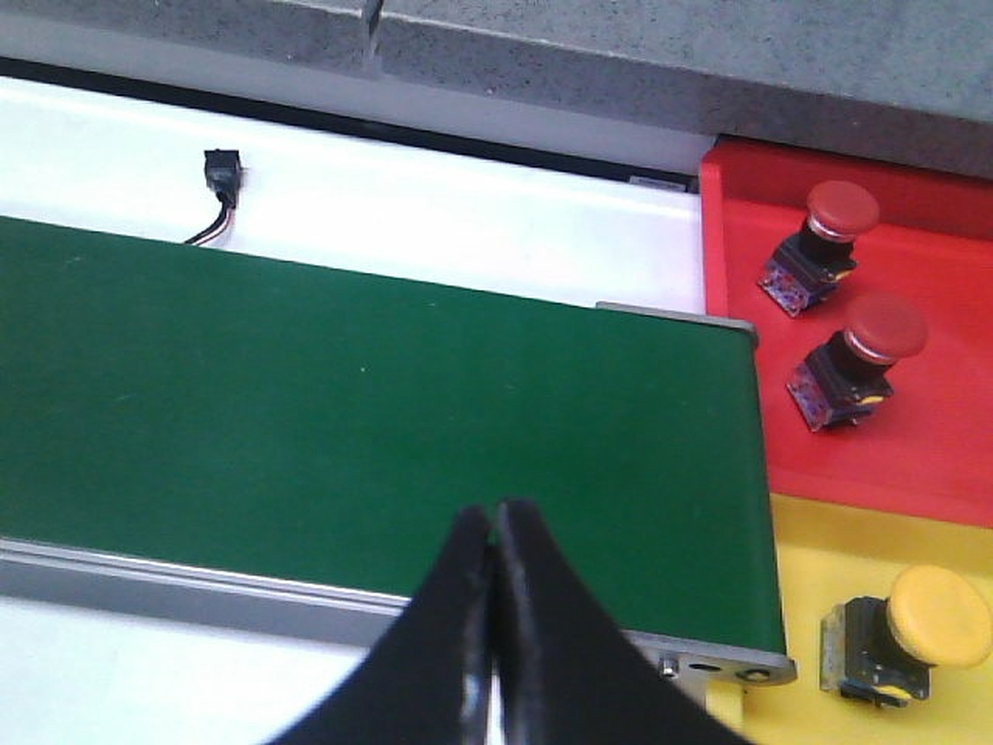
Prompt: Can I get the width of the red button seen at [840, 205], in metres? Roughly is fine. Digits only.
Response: 0.04

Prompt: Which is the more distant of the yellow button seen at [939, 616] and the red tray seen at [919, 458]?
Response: red tray

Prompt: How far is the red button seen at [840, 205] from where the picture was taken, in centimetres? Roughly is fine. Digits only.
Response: 41

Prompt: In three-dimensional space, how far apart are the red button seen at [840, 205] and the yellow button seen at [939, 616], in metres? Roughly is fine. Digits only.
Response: 0.22

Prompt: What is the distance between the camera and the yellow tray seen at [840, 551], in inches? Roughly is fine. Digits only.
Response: 15

